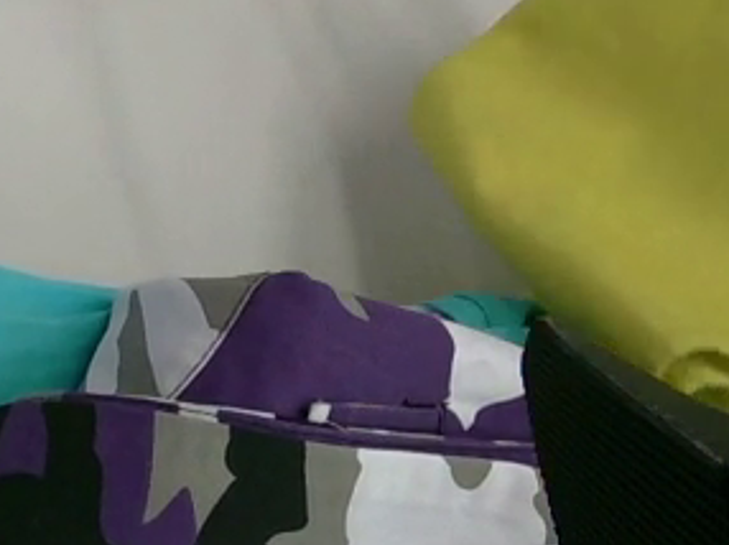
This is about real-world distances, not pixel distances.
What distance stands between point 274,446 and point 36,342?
0.111 metres

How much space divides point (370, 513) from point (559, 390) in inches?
6.66

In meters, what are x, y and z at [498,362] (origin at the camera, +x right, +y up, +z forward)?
(0.043, -0.029, 0.332)

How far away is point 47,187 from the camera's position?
0.529m

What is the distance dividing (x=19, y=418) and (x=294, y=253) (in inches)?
12.30

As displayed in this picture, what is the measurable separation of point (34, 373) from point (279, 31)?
0.394 m

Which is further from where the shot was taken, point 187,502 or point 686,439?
point 187,502

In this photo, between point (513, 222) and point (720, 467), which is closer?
point (720, 467)

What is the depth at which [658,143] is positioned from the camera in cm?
48.3

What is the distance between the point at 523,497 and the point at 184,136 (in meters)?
0.349

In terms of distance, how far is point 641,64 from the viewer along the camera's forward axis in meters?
0.498

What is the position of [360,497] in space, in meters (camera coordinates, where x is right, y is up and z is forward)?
(-0.002, -0.065, 0.292)

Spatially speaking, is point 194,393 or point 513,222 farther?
point 513,222

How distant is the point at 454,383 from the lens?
0.323 metres

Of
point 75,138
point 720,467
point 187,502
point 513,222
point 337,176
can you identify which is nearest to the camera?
point 720,467

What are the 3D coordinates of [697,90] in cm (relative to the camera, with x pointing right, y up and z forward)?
(15.6, 8.7, 48.4)

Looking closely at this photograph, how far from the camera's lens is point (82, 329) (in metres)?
0.349

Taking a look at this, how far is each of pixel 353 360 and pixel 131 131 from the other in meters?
0.324

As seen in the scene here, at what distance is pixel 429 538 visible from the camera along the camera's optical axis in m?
0.312

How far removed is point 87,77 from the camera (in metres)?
0.581

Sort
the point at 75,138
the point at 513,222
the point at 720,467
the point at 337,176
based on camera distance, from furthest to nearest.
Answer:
1. the point at 337,176
2. the point at 75,138
3. the point at 513,222
4. the point at 720,467

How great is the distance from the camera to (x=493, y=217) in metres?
0.470

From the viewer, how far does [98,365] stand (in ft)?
1.077
